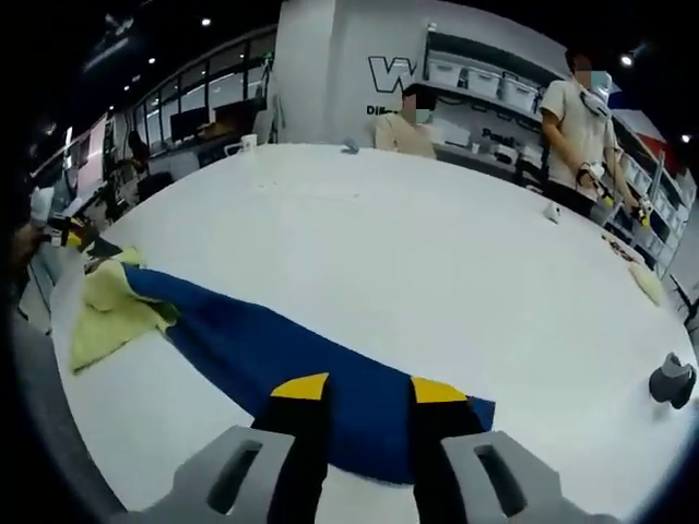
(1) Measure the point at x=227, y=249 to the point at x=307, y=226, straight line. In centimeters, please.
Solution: 14.4
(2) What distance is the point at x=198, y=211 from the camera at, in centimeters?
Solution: 43.9
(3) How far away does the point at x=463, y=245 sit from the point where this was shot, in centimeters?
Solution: 38.5
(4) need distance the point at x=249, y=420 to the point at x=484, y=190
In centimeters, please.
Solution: 87.7
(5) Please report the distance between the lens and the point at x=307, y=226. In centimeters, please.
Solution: 39.3
